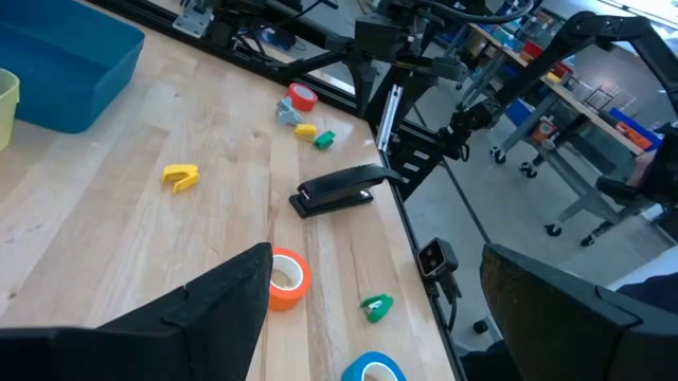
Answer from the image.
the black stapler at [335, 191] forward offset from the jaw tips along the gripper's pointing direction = 34.5 centimetres
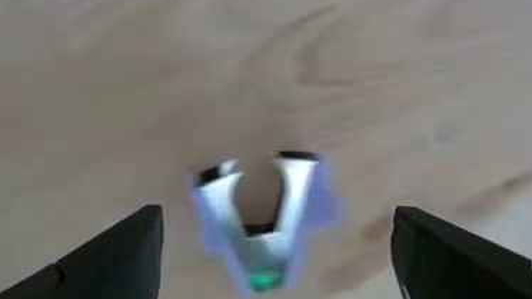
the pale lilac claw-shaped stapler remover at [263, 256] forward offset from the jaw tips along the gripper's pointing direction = 4.0 centimetres
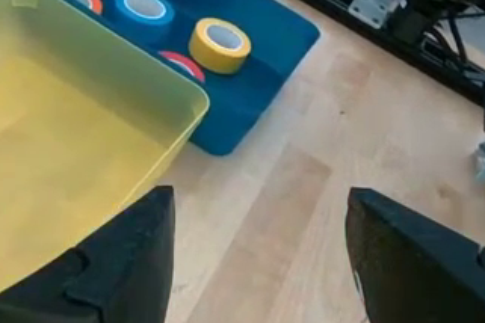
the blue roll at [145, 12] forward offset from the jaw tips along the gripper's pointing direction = 40.0 centimetres
